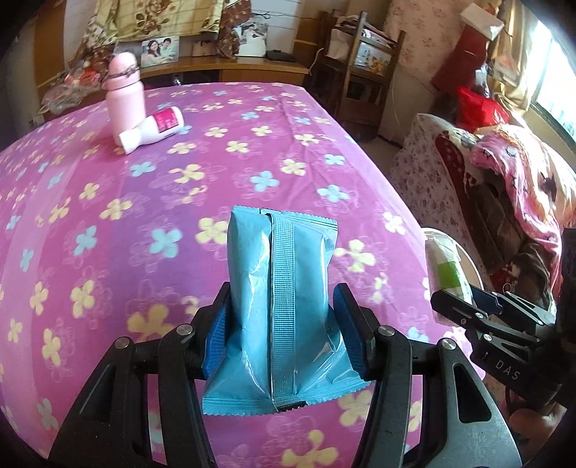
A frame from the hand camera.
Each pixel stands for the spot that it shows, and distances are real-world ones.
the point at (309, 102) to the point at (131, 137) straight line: 457 millimetres
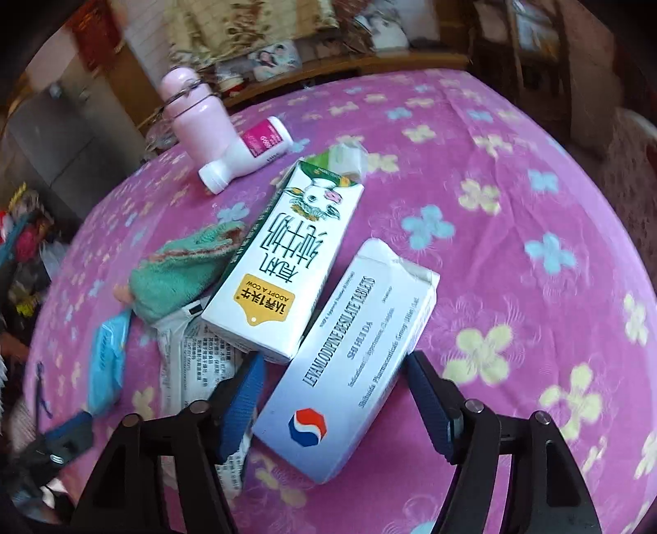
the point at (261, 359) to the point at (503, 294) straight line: 137 millimetres
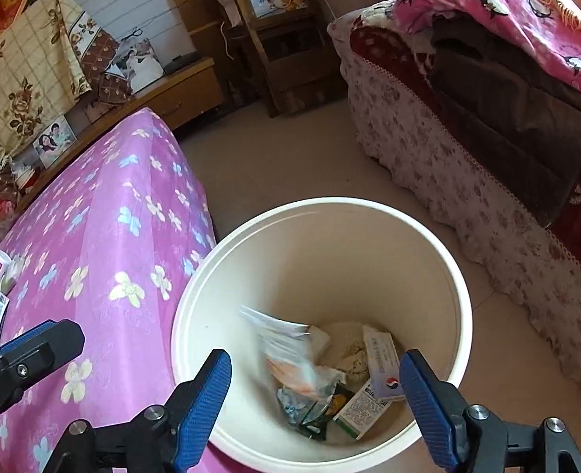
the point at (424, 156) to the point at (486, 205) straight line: 194 millimetres
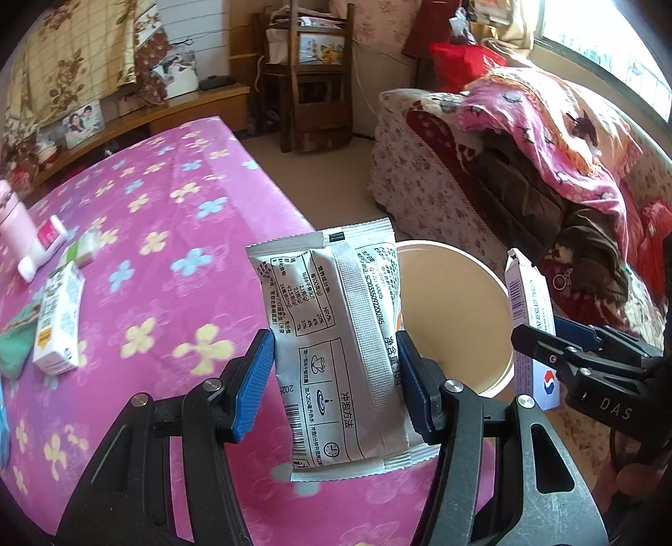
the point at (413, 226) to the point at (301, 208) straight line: 443 millimetres
